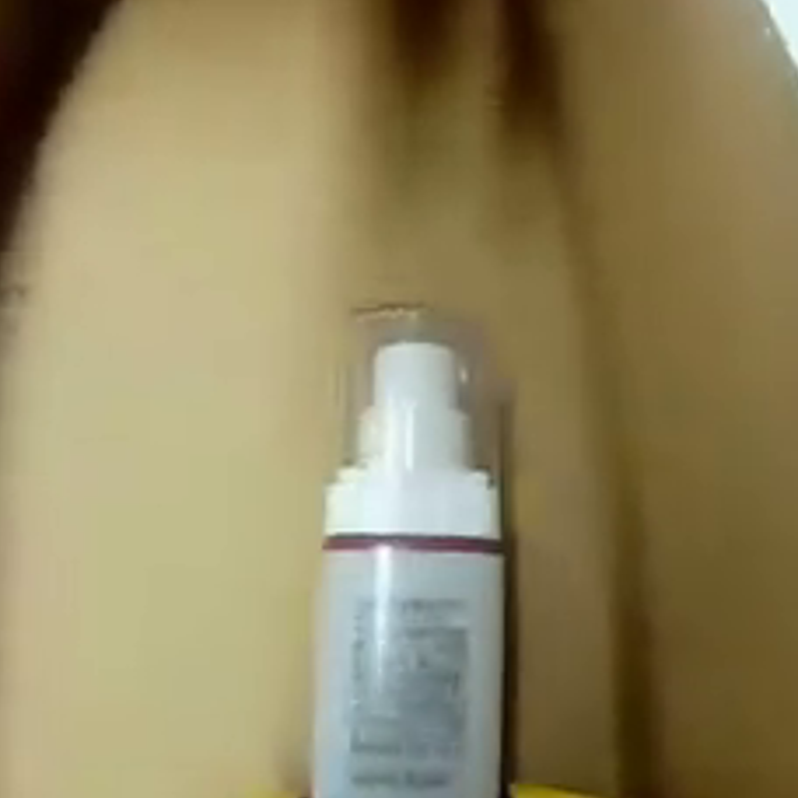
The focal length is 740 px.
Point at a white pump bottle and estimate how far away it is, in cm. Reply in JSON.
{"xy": [407, 687], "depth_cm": 10.1}
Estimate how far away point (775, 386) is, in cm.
8.2
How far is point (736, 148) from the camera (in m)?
0.084
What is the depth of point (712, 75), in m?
0.087
